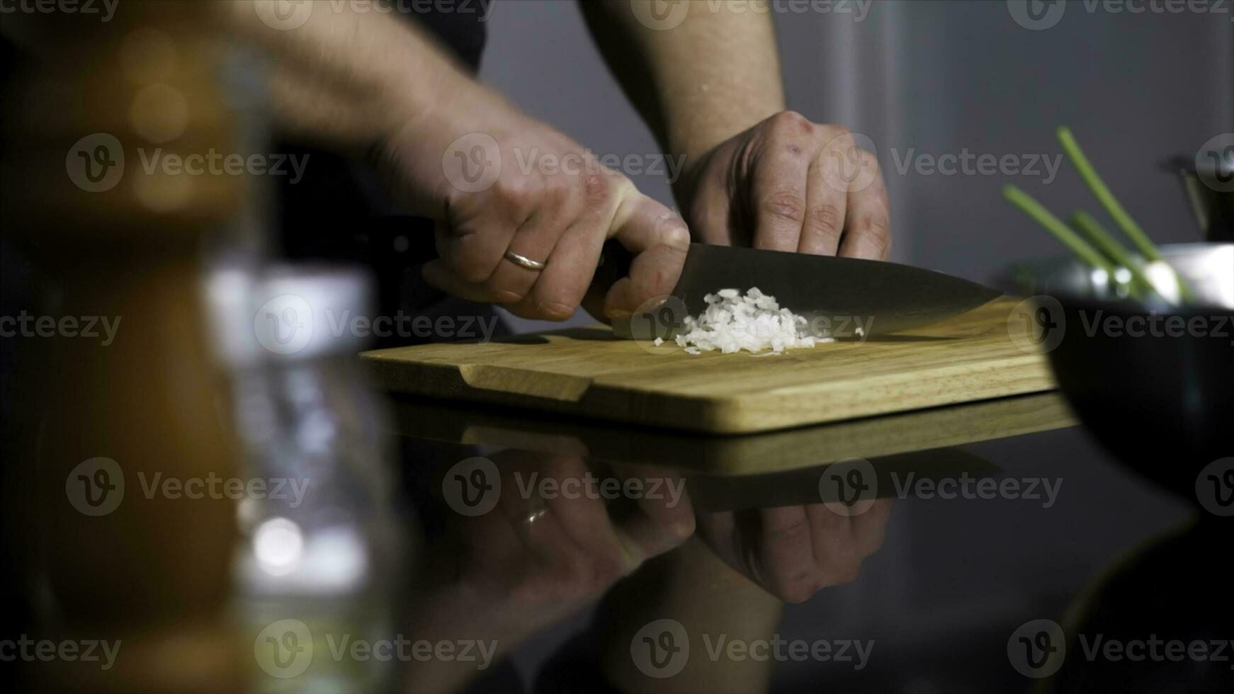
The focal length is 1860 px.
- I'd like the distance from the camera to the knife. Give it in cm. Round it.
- Close to 86cm.
